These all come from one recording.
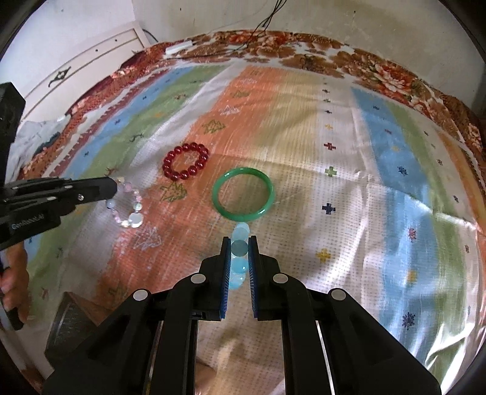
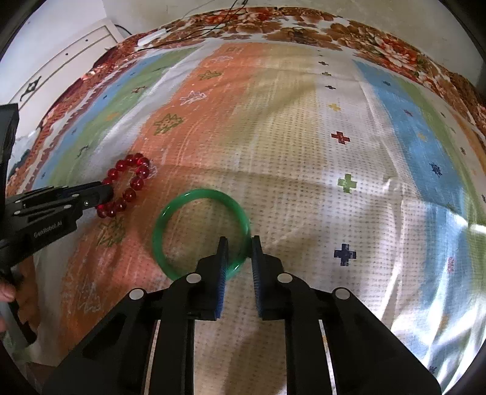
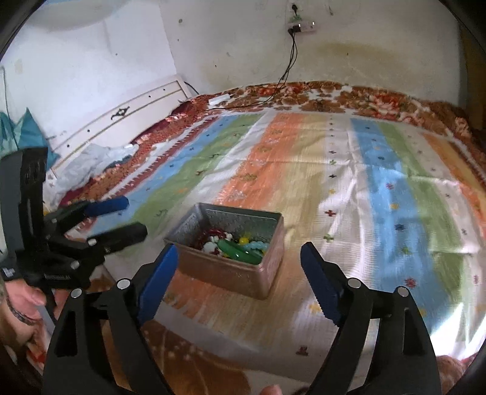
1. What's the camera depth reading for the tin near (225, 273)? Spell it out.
eight inches
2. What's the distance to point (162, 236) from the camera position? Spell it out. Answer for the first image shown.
eight inches
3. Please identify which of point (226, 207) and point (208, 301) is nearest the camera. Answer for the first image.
point (208, 301)
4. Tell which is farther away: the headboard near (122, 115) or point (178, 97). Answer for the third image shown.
point (178, 97)
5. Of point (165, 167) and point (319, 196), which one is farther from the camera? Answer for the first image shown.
point (165, 167)
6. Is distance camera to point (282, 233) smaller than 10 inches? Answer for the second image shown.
yes
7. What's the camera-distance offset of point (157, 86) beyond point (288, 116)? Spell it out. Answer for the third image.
fourteen inches
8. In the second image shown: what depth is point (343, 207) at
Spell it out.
five inches
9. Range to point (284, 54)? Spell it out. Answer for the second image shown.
eleven inches
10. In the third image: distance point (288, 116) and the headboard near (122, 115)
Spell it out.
thirty-seven inches
